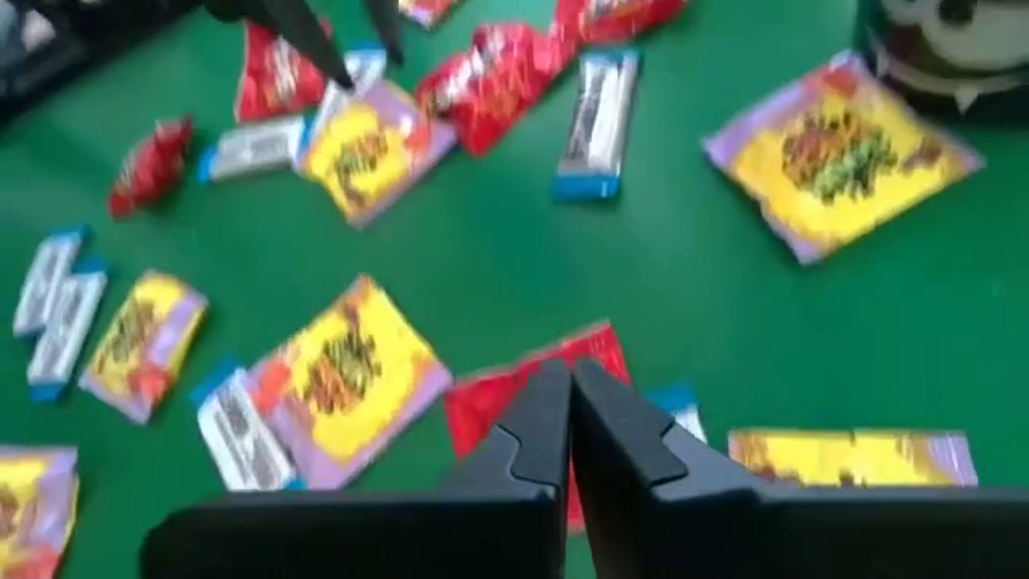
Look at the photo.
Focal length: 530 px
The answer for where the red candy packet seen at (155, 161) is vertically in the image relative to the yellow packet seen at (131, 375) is up.
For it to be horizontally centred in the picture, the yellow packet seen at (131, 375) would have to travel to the right.
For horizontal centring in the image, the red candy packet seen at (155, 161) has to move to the right.
